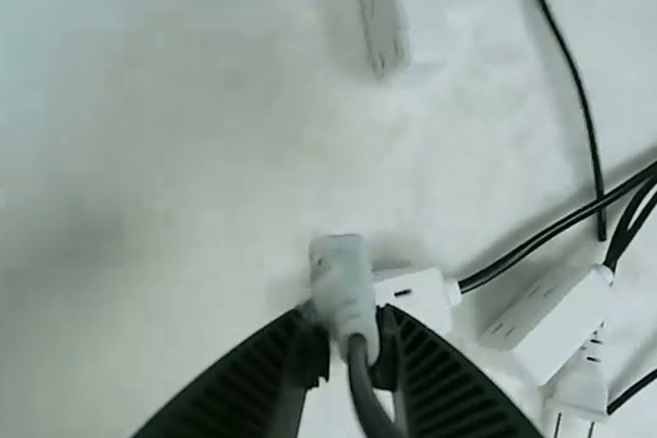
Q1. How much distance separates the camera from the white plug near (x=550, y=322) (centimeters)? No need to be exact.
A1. 22 cm

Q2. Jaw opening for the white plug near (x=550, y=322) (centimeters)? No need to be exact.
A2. 3 cm

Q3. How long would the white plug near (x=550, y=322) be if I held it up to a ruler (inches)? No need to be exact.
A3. 2 in

